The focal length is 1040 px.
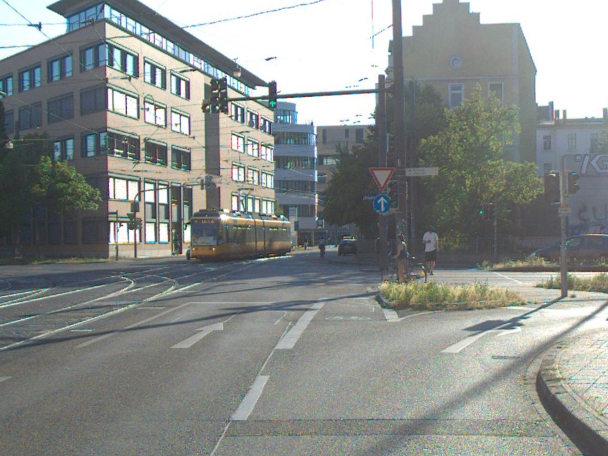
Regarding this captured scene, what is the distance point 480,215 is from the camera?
190 ft

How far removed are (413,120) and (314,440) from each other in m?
56.8

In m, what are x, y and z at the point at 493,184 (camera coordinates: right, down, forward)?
(11.91, -2.59, 64.78)

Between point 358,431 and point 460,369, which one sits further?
point 460,369

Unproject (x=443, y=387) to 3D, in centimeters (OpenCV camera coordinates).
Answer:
(148, 162, 1099)

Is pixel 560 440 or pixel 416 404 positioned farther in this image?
pixel 416 404

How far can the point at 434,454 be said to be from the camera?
7561 mm

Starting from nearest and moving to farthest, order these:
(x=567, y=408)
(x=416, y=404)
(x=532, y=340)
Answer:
(x=567, y=408)
(x=416, y=404)
(x=532, y=340)

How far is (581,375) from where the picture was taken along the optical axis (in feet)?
35.9

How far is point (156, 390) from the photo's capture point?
10829 mm

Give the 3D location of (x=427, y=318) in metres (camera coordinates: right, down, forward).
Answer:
(2.42, 1.69, 20.28)

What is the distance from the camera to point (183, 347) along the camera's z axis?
1519 centimetres

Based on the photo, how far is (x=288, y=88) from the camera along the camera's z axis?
3444 cm

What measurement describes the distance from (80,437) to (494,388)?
4.60 meters

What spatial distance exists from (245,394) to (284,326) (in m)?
7.99

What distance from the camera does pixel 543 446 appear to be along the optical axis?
780cm

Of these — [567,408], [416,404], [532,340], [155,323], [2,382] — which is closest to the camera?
[567,408]

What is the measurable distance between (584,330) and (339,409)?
28.9ft

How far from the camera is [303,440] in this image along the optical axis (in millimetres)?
8102

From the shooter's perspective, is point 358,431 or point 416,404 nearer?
point 358,431

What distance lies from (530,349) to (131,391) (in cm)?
612

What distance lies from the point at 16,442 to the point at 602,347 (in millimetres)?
8359

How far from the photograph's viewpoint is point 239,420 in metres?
9.21
